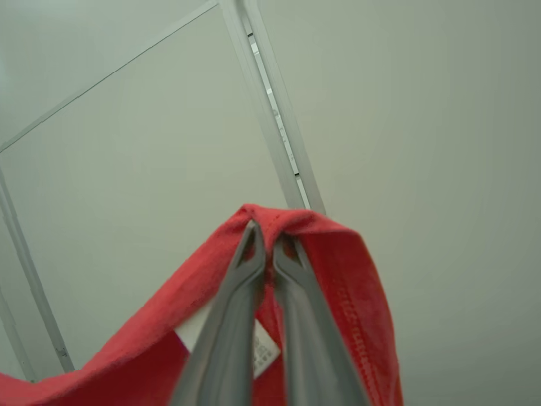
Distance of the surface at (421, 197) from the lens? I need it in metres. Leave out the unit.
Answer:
0.473
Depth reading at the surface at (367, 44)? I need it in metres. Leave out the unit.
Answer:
0.453
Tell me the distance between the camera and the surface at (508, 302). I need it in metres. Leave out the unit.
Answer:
0.461
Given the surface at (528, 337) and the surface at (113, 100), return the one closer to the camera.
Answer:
surface at (528, 337)
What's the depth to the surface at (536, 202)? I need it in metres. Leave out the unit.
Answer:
0.424
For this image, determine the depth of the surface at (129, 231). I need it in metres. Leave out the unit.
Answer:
0.675
